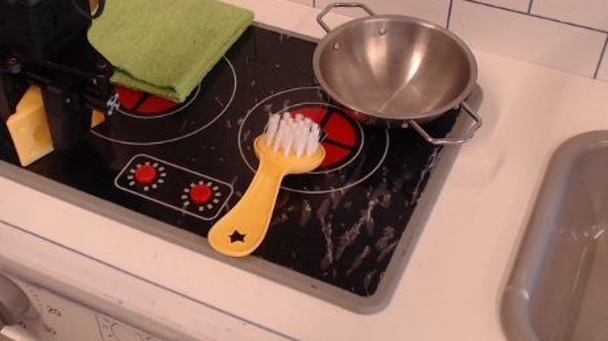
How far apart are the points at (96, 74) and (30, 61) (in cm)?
4.0
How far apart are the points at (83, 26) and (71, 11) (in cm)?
1.6
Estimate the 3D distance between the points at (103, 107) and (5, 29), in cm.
6.5
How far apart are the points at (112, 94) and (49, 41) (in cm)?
4.3
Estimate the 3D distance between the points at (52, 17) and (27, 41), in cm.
1.8
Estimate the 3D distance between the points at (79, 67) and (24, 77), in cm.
5.0
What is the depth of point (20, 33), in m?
0.422
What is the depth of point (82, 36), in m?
0.445
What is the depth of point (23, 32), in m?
0.421
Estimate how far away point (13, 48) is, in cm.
43.3
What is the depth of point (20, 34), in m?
0.423
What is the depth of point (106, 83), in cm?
43.2
